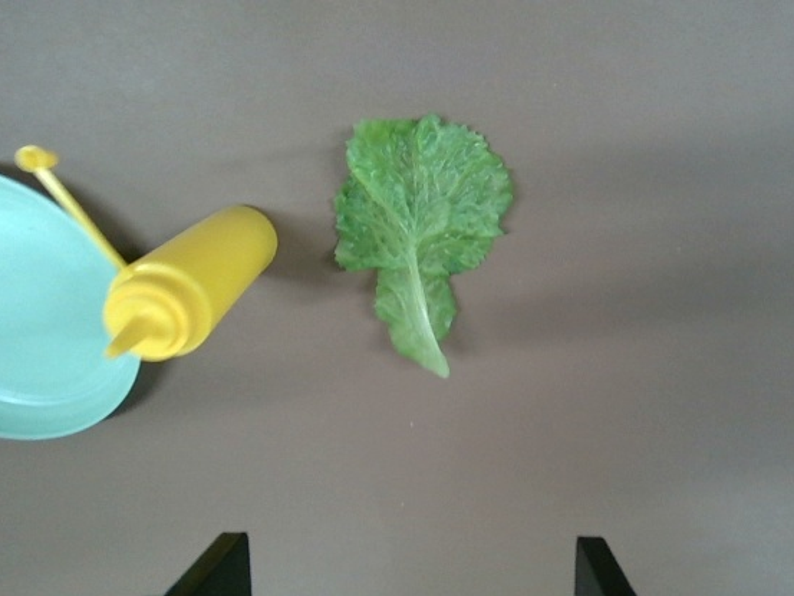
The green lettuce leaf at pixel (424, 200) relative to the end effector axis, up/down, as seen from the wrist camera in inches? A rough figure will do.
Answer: 5 up
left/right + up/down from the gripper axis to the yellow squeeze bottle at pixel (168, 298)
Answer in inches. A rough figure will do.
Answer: 5 left and 3 up
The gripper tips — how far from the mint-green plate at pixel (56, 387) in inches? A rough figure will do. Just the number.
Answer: 15
